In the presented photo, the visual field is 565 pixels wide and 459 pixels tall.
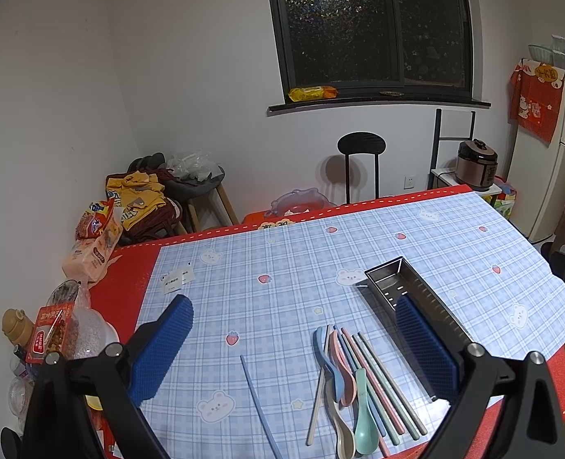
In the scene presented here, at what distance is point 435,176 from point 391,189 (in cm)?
33.2

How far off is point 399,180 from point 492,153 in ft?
2.209

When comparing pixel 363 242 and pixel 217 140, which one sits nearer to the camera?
pixel 363 242

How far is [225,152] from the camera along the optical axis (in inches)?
51.85

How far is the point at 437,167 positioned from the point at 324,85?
0.967m

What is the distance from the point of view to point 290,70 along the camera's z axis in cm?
117.9

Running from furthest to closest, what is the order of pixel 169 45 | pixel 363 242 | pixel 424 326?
1. pixel 169 45
2. pixel 363 242
3. pixel 424 326

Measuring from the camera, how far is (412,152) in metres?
1.429

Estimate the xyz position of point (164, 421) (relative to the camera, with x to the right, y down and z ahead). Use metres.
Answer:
(-0.211, 0.335, 0.310)

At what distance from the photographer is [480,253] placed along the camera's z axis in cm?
49.4

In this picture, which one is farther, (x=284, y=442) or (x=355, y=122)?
(x=355, y=122)

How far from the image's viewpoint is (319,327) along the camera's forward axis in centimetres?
43.9

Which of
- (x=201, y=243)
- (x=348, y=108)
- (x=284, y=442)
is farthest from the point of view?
(x=348, y=108)

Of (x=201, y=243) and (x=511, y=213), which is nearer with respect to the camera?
(x=201, y=243)

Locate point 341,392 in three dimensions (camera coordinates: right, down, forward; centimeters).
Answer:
(8.5, 24.3, 31.3)

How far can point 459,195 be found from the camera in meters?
0.699

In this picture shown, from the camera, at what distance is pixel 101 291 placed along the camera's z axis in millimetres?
586

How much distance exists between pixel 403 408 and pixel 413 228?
46.2 centimetres

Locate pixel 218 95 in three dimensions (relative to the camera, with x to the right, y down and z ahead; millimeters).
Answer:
(-336, -685, 1137)

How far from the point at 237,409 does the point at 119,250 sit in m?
0.670

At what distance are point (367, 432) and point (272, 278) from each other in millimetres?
380

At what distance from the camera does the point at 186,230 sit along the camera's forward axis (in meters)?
1.183

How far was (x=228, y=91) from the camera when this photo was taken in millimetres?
1134
